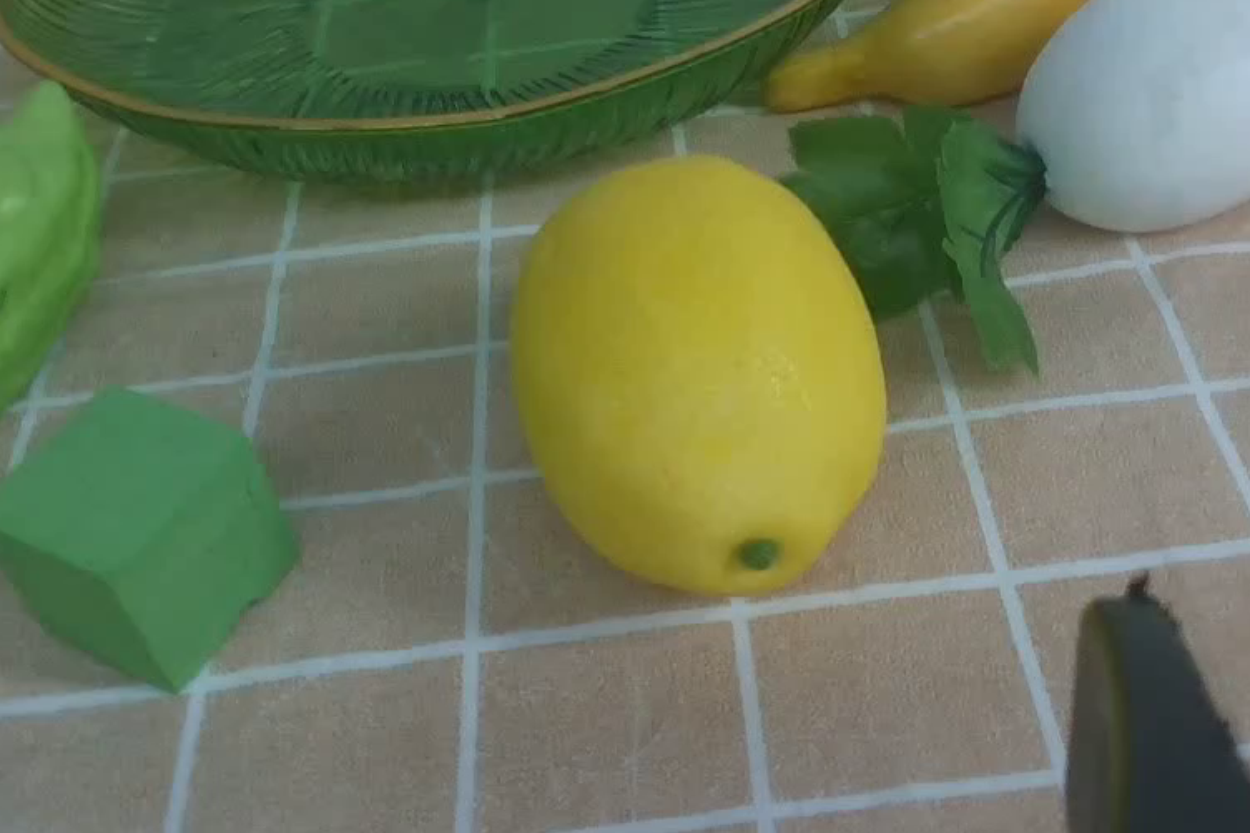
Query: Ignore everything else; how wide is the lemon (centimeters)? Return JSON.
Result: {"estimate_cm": 6}
